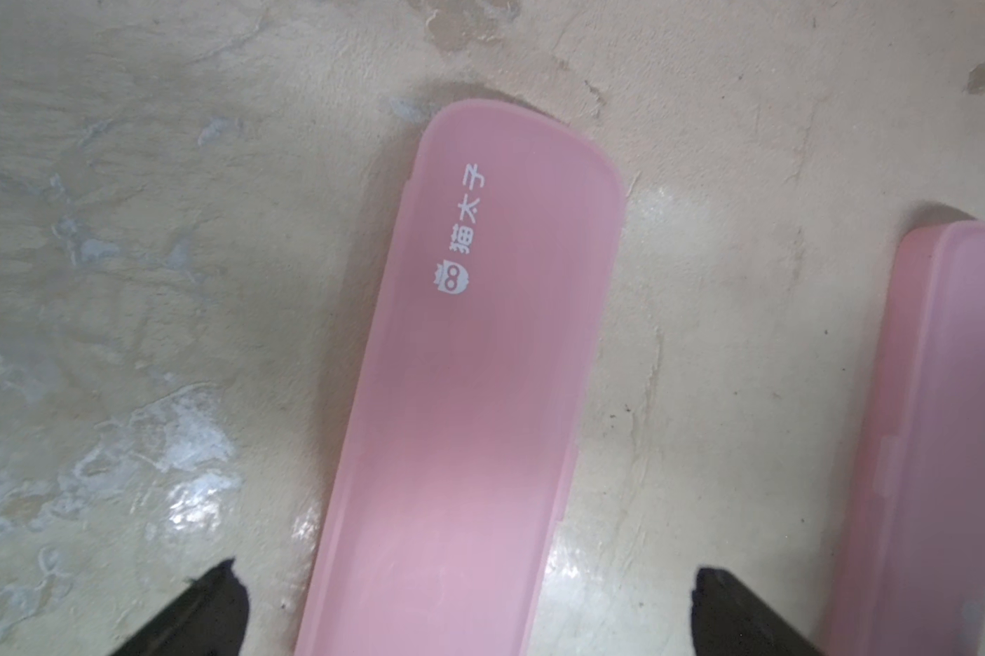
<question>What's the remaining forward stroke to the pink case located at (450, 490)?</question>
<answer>0.048 m</answer>
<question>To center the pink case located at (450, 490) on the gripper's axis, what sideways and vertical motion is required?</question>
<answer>left: 0.009 m and down: 0.021 m</answer>
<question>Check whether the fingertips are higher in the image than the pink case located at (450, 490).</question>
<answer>no</answer>
